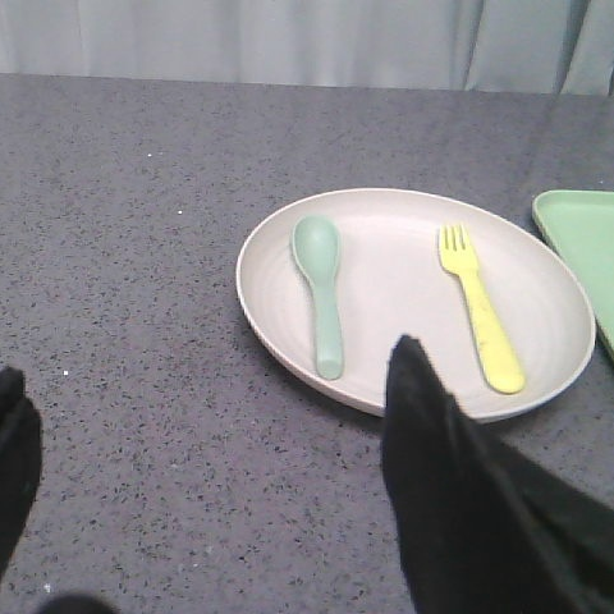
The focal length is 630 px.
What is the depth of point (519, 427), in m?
0.36
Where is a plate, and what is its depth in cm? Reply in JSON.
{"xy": [395, 293], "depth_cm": 44.5}
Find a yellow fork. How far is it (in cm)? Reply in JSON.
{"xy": [500, 365], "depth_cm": 38.1}
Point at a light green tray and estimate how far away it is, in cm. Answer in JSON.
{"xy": [586, 224], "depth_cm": 51.3}
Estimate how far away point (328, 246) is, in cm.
45.7
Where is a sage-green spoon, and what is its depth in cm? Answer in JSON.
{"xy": [316, 239], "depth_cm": 46.0}
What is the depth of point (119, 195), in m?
0.55
